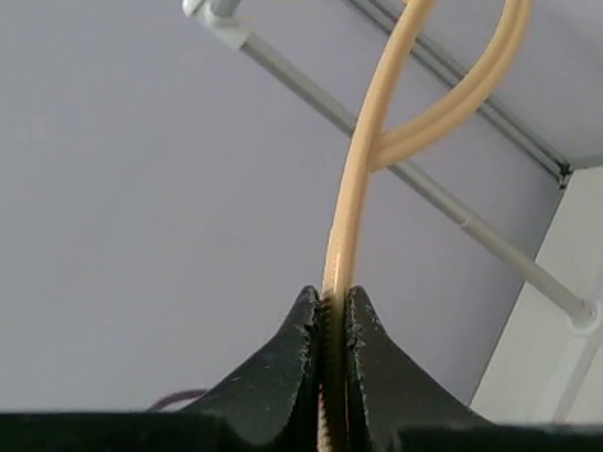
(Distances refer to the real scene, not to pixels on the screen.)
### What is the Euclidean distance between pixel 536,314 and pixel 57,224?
25.6 inches

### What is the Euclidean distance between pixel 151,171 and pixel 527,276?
19.2 inches

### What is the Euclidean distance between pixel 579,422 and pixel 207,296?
19.3 inches

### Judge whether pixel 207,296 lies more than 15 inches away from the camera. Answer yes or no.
yes

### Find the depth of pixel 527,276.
27.1 inches

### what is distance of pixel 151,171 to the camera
31.0 inches

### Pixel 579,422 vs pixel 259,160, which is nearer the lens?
pixel 579,422

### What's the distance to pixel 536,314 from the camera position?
32.7 inches

